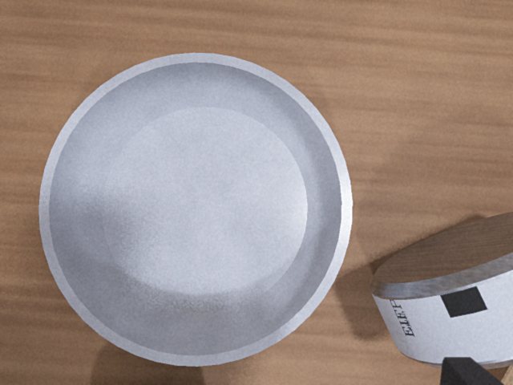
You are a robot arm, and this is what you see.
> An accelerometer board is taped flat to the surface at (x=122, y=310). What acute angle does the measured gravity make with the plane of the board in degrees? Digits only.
21
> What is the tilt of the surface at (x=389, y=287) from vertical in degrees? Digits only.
11
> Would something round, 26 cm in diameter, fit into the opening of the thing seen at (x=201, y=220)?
no
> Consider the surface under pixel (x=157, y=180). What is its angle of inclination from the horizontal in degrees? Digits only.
0
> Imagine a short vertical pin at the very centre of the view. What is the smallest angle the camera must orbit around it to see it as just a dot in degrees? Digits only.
4
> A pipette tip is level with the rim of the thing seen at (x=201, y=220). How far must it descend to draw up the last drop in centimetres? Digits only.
3
